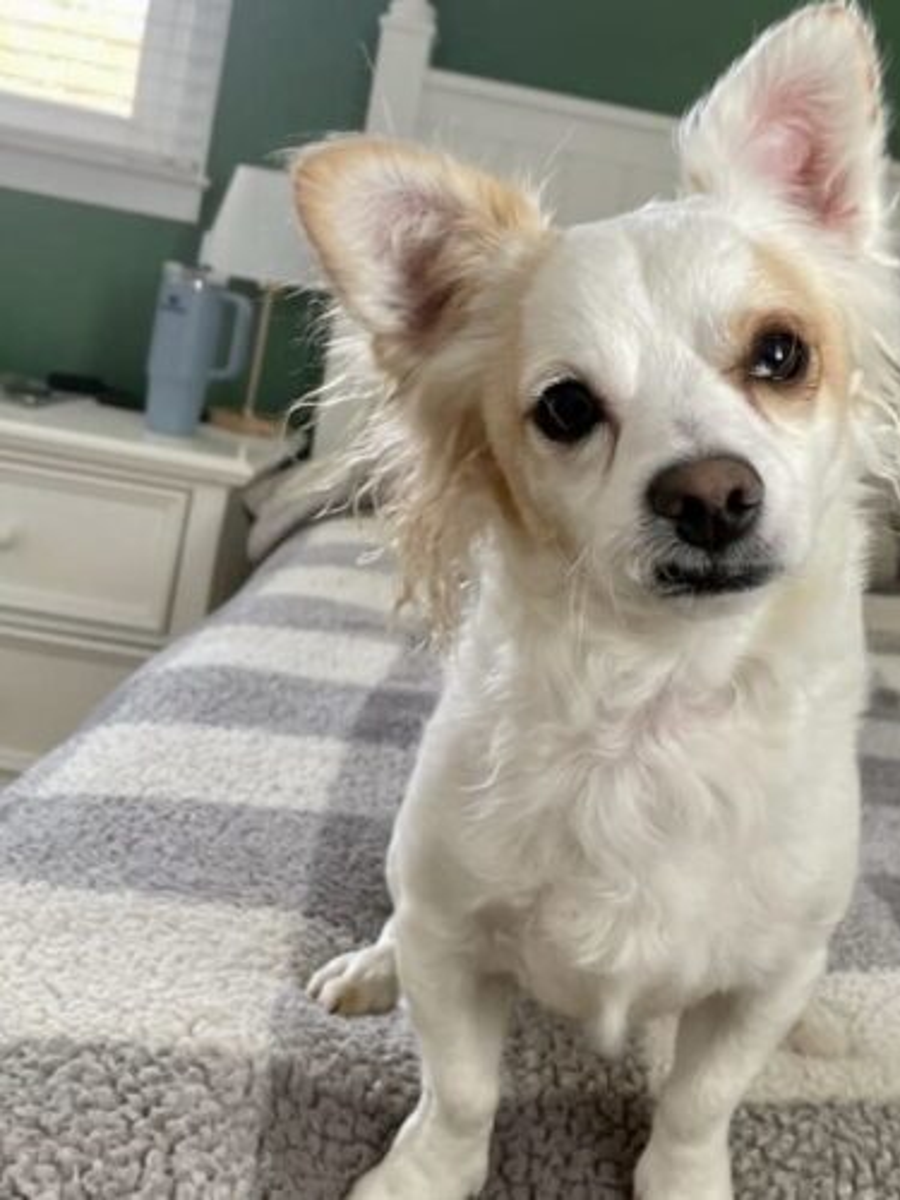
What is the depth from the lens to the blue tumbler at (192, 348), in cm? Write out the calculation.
Edges: (203, 270), (177, 436)
Actual size across the line of sight ~ 29.6 cm
Size in the image = sqrt((203 - 177)**2 + (436 - 270)**2) = 168 px
Focal length ~ 1460 px
Distance = focal length * actual size / size in the image = 1460 * 29.6 / 168 = 257.2 cm
